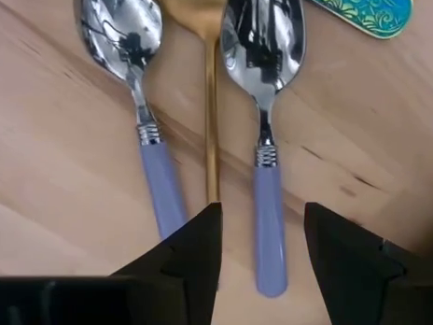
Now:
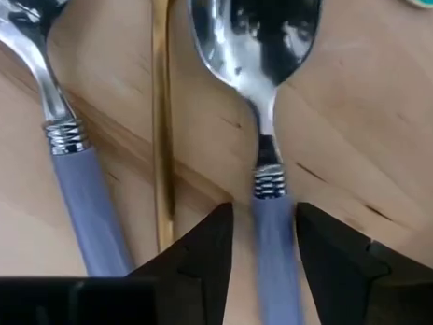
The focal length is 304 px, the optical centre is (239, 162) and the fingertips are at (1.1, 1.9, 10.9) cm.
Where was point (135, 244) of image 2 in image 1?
[191, 208]
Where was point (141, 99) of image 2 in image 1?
[197, 108]
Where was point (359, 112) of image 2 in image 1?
[344, 109]
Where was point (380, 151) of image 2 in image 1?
[361, 136]
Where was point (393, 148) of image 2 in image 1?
[370, 133]
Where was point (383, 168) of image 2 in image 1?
[364, 149]
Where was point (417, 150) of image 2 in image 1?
[388, 135]
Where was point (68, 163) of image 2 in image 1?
[150, 151]
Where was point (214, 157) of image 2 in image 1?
[243, 144]
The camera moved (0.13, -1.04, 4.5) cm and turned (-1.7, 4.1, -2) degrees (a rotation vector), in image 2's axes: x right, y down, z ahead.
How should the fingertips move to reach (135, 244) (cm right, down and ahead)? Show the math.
Match in image 1: (191, 208)
Lens distortion: small
Corrected for the turn = (191, 208) rotated by (1.7, -4.1, 2) degrees = (167, 197)
Shift in y = 197 − 244 = -47 px
Pixels from centre = 197 − 162 = 35 px
Depth = (focal length × move down − pixels from centre × move ahead) / shift = (304 × (-1.04) − 35 × 4.5) / (-47) = (-316.16 − 157.5) / (-47) = -473.66 / (-47) = 10.1 cm
Right of the camera = (x − centre x) × depth / focal length = (135 − 239) × 10.1 / 304 = -3.5 cm
Down from the camera = (y − centre y) × depth / focal length = (244 − 162) × 10.1 / 304 = 2.7 cm
Offset = (right, down, depth) − fingertips = (-3.5, 2.7, 10.1) − (1.1, 1.9, 10.9) = (-4.6, 0.8, -0.8) cm
Between the fingers? maybe
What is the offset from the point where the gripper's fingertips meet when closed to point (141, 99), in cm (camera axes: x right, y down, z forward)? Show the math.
Match in image 1: (197, 108)
Lens distortion: small
Corrected for the turn = (197, 108) rotated by (1.7, -4.1, 2) degrees = (176, 96)
Shift in x = 176 − 141 = 35 px
Pixels from centre = 176 − 239 = -63 px
Depth = (focal length × move right − pixels from centre × move ahead) / shift = (304 × 0.13 − (-63) × 4.5) / 35 = (39.52 − (-283.5)) / 35 = 323.02 / 35 = 9.2 cm
Right of the camera = (x − centre x) × depth / focal length = (141 − 239) × 9.2 / 304 = -3.0 cm
Down from the camera = (y − centre y) × depth / focal length = (99 − 162) × 9.2 / 304 = -1.9 cm
Offset = (right, down, depth) − fingertips = (-3.0, -1.9, 9.2) − (1.1, 1.9, 10.9) = (-4.1, -3.8, -1.7) cm
Between the fingers? no
